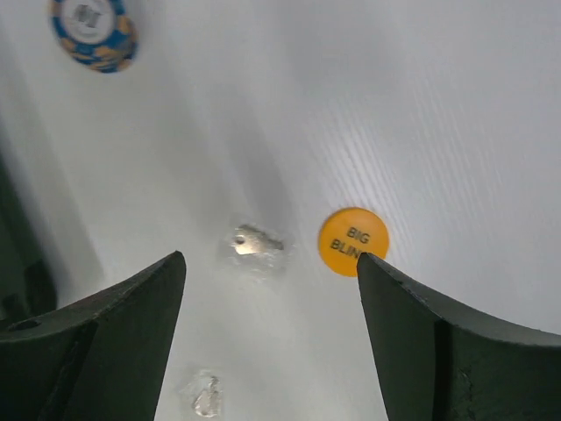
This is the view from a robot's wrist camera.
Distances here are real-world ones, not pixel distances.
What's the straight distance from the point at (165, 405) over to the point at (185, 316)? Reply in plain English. The estimated distance from the point at (185, 316) to the point at (165, 405) is 7.7 centimeters.
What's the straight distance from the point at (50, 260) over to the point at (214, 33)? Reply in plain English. The estimated distance from the point at (214, 33) to the point at (50, 260) is 18.7 centimeters.
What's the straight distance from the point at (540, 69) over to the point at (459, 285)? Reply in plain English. The estimated distance from the point at (459, 285) to the point at (540, 69) is 15.4 centimeters.
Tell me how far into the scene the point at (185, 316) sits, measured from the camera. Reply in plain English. Looking through the camera, the point at (185, 316) is about 24.7 centimeters away.
